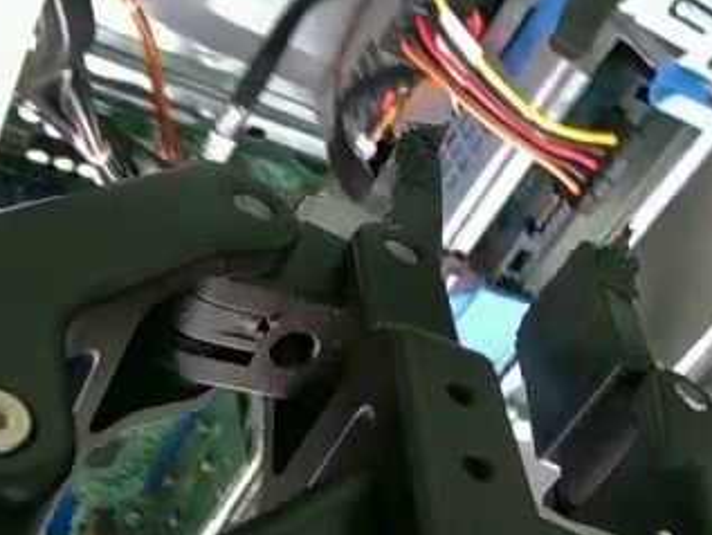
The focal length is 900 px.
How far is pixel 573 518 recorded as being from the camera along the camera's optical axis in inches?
4.55

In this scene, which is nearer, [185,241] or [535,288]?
[185,241]

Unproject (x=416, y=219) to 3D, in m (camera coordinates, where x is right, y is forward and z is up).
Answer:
(0.009, 0.128, 0.007)

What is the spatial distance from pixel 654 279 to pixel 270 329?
8.94 inches

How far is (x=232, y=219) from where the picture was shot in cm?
10.4

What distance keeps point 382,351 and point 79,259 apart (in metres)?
0.031

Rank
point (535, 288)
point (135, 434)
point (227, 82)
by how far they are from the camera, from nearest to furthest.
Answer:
1. point (535, 288)
2. point (227, 82)
3. point (135, 434)

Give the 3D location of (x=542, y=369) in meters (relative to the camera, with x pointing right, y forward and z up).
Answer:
(0.030, 0.141, -0.016)

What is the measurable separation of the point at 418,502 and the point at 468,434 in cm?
1.2

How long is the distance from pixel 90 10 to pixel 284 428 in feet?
0.435

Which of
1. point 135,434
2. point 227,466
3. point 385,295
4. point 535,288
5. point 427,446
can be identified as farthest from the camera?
point 135,434

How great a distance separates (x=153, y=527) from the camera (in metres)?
0.444

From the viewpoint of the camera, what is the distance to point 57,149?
1.093ft

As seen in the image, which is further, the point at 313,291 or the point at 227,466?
the point at 227,466

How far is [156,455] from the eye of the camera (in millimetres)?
459

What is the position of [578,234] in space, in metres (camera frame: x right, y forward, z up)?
(0.060, 0.236, 0.009)

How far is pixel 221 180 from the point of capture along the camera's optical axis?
0.110 metres

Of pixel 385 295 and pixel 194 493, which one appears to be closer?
pixel 385 295

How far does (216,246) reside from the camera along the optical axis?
0.099 meters

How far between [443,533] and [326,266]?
0.048 meters

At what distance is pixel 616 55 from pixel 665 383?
11.8 cm

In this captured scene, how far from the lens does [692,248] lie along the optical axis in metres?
0.291

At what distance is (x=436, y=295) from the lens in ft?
0.365
